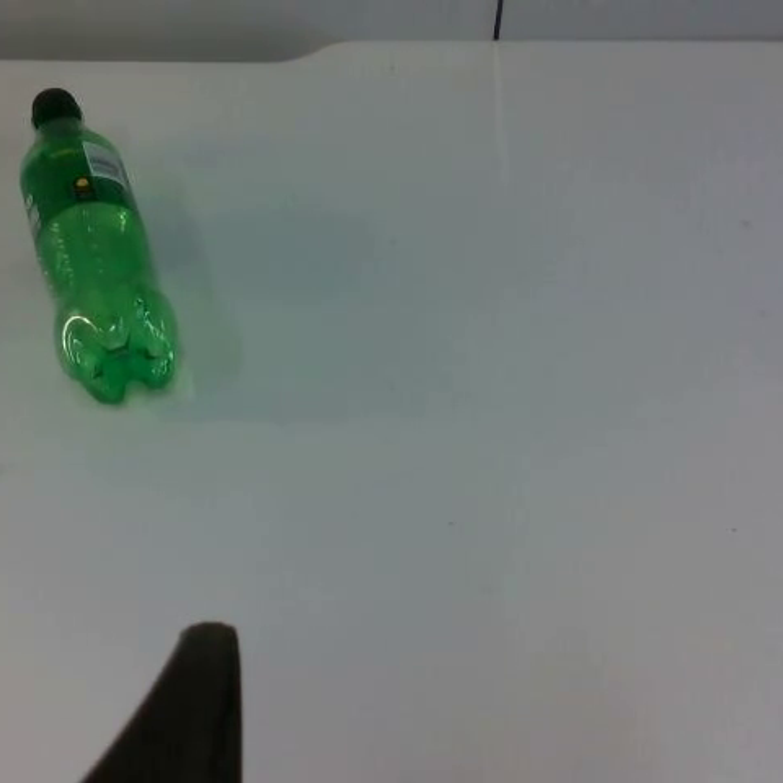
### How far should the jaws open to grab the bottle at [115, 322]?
approx. 56 mm

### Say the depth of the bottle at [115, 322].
approx. 482 mm

